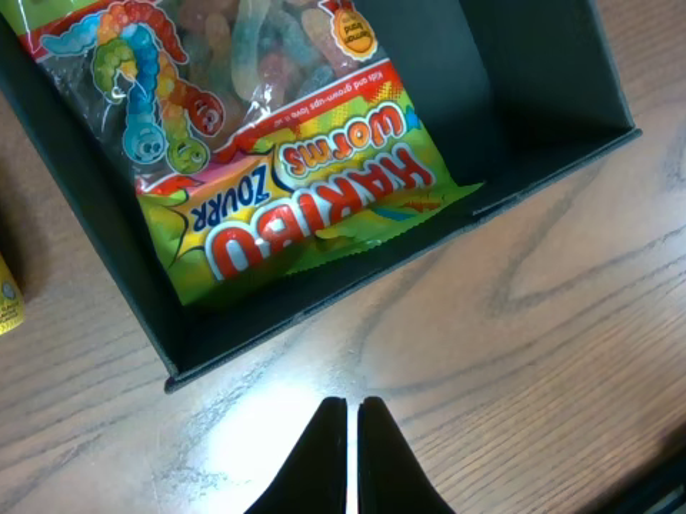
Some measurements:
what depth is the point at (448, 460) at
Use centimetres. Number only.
26.6

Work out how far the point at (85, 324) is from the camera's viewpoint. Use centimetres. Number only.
21.1

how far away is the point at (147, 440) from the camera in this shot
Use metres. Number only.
0.222

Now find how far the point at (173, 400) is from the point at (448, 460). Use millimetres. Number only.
156

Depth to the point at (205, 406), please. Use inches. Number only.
9.0

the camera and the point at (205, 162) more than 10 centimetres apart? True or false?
true

